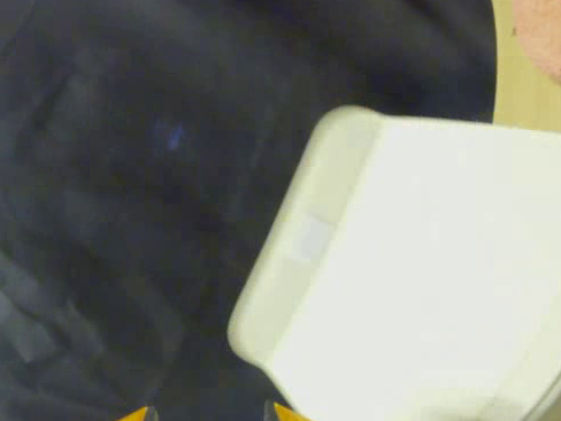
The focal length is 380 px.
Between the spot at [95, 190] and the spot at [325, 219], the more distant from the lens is the spot at [95, 190].
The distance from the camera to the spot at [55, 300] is 43 cm.
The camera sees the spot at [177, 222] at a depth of 47 cm.
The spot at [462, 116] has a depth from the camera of 55 cm.
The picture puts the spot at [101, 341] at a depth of 45 cm.
